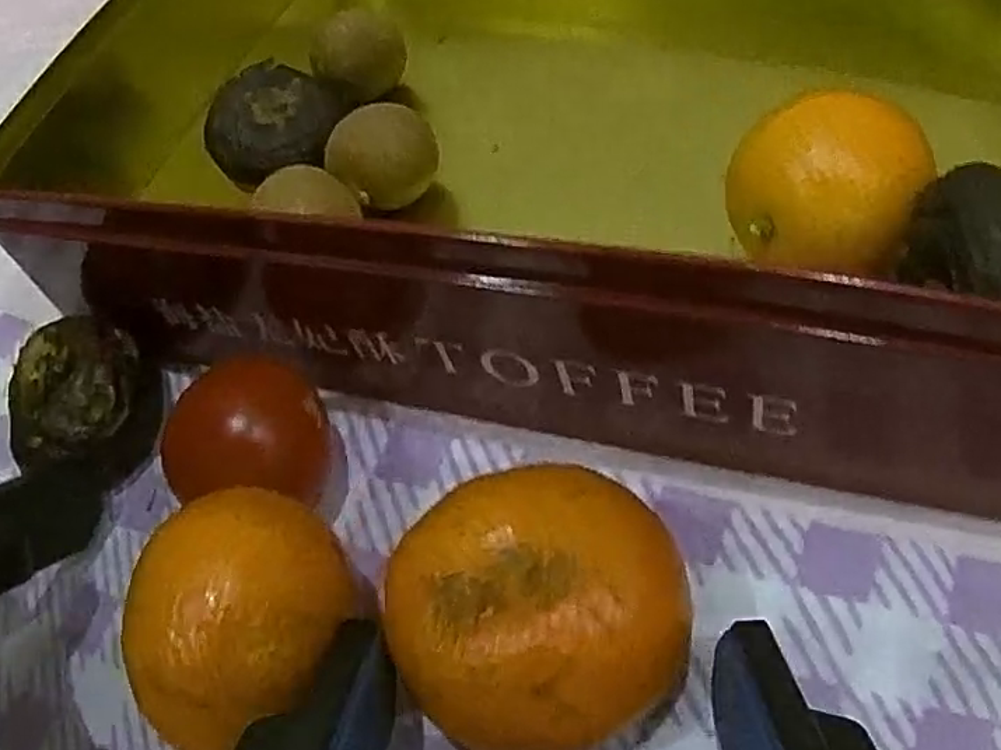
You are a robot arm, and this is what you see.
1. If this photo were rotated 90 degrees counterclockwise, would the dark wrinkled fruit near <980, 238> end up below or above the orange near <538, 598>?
Above
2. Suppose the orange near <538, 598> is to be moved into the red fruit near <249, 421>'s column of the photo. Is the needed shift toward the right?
No
